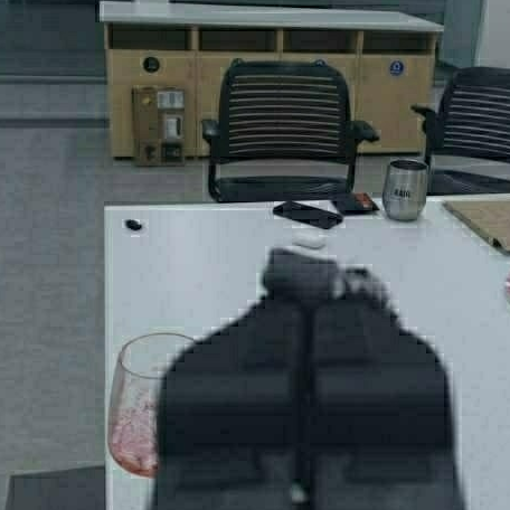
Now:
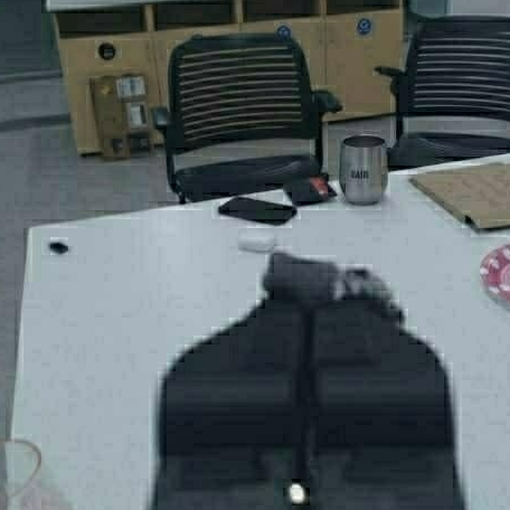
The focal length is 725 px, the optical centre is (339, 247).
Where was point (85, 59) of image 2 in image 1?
[130, 70]
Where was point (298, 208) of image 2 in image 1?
[343, 217]
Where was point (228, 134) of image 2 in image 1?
[271, 151]
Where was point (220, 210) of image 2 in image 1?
[275, 211]
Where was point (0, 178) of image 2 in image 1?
[35, 172]
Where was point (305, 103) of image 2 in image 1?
[344, 130]
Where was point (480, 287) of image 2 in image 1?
[503, 298]
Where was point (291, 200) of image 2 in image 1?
[336, 209]
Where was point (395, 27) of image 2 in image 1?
[426, 72]
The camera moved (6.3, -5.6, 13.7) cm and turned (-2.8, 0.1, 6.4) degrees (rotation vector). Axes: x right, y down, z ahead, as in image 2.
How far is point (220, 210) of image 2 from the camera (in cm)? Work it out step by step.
Match in image 1: (275, 211)
Lens distortion: small
Corrected for the turn = (275, 211) rotated by (2.8, -0.1, -6.4) degrees = (268, 183)
Disparity in x = 268 - 220 = 48 px
Pixels from centre = 268 - 339 = -71 px
Depth = (focal length * move right - pixels from centre * move ahead) / disparity = (725 * 6.3 - (-71) * 13.7) / 48 = (4567.5 - (-972.7)) / 48 = 5540.2 / 48 = 115.4 cm
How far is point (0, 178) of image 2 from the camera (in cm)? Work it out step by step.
Match in image 1: (35, 172)
Lens distortion: small
Corrected for the turn = (35, 172) rotated by (2.8, -0.1, -6.4) degrees = (23, 171)
Disparity in x = 23 - 0 = 23 px
Pixels from centre = 23 - 339 = -316 px
Depth = (focal length * move right - pixels from centre * move ahead) / disparity = (725 * 6.3 - (-316) * 13.7) / 23 = (4567.5 - (-4329.2)) / 23 = 8896.7 / 23 = 386.8 cm
